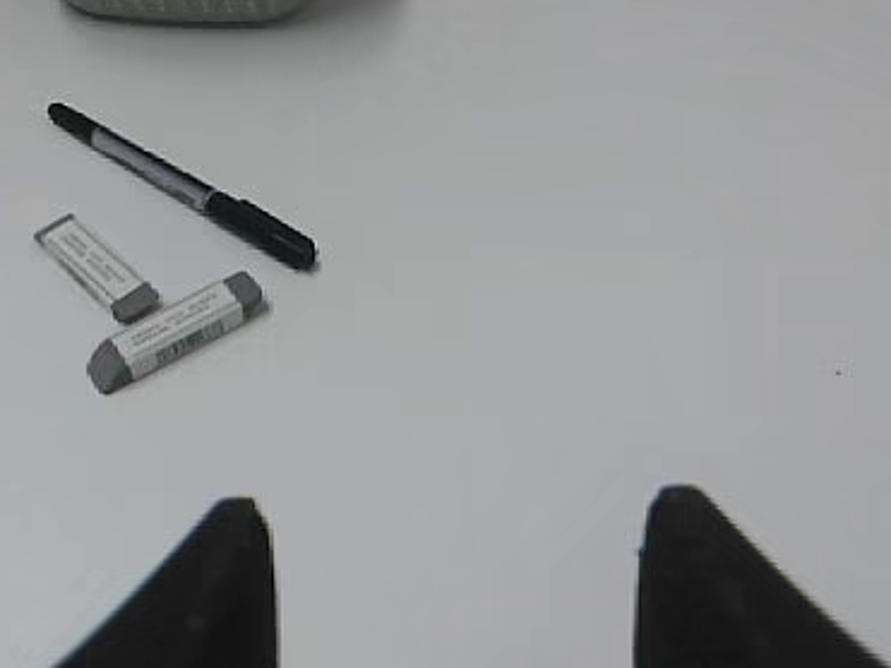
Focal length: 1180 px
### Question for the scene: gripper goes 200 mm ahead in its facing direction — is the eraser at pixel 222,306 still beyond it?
Yes.

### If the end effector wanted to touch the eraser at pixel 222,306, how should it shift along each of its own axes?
81 mm left; 91 mm down; 287 mm forward.

